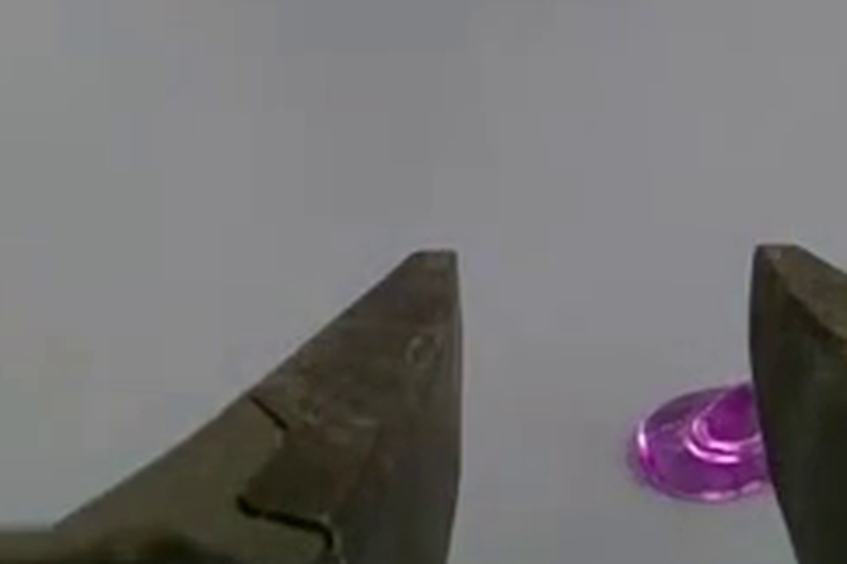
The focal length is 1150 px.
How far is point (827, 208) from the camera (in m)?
0.172
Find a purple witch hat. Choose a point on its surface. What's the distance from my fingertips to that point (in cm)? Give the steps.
Where the fingertips would meet: pixel (606, 313), depth ≈ 10.9 cm
Purple witch hat: pixel (705, 443), depth ≈ 14.8 cm
Forward = object depth - fingertip depth = 14.8 - 10.9 = 3.9 cm
Right of the fingertips ≈ 1.7 cm
Down from the fingertips ≈ 2.4 cm
Straight-line distance = sqrt(forward^2 + right^2 + down^2) = sqrt(3.9^2 + 1.7^2 + 2.4^2) = 4.9 cm
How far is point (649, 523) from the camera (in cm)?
14.6
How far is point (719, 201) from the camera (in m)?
0.173
